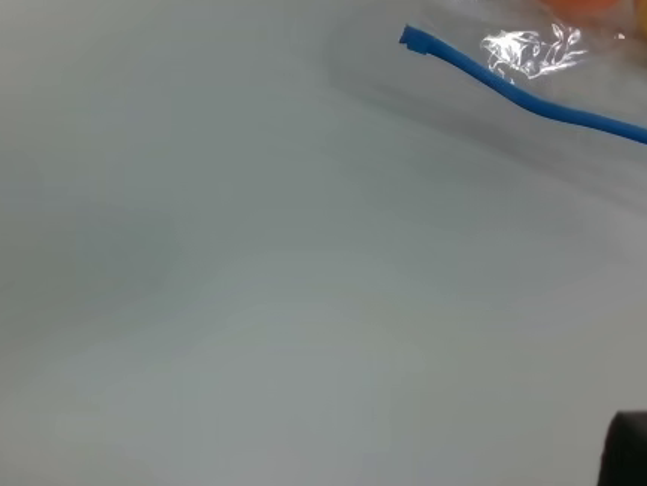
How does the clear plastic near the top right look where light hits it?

Shiny and crinkled

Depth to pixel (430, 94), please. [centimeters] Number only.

54.3

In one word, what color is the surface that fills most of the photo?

Gray

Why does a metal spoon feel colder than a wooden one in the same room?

Metal conducts heat away from your hand faster than wood does.

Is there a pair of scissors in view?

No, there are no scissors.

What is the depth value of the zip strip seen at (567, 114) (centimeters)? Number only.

54.2

